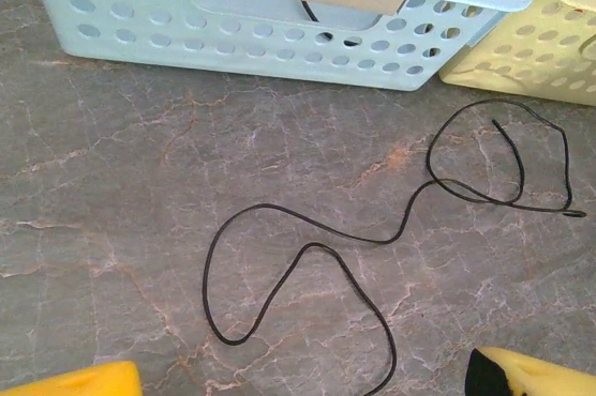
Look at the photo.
Compared with panning right, does panning the camera left carry less or more chance of the yellow-green basket seen at (572, 48) blocking the middle of the view? -> Less
Splitting the photo down the middle, which half would be safe to throw away if the part of the yellow-green basket seen at (572, 48) is needed, left or right? -> Left
